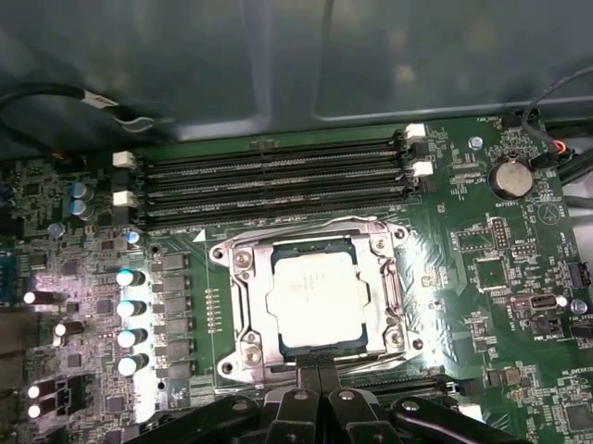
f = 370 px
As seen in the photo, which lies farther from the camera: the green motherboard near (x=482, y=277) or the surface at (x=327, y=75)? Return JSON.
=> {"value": "green motherboard near (x=482, y=277)"}
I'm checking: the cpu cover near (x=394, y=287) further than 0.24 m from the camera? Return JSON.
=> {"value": false}
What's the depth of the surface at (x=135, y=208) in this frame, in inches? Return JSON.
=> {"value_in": 7}
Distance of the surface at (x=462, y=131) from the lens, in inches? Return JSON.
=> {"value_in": 8}
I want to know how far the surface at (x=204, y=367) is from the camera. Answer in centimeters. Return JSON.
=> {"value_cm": 18}
